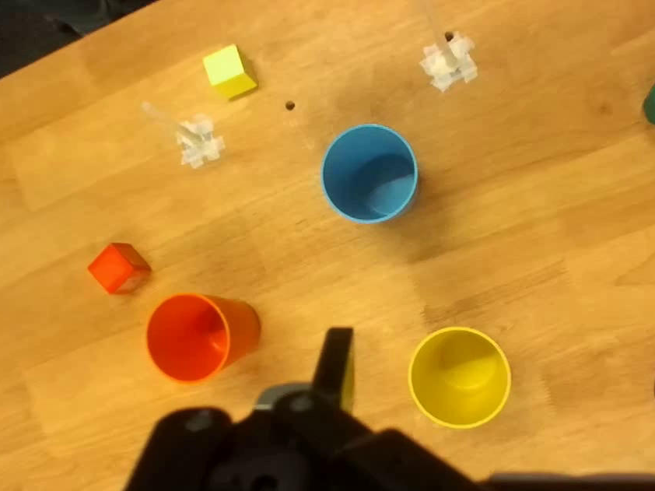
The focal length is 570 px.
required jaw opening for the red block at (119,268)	4.7 cm
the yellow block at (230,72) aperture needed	4.0 cm
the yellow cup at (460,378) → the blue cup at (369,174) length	20.4 cm
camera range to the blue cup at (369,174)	52.4 cm
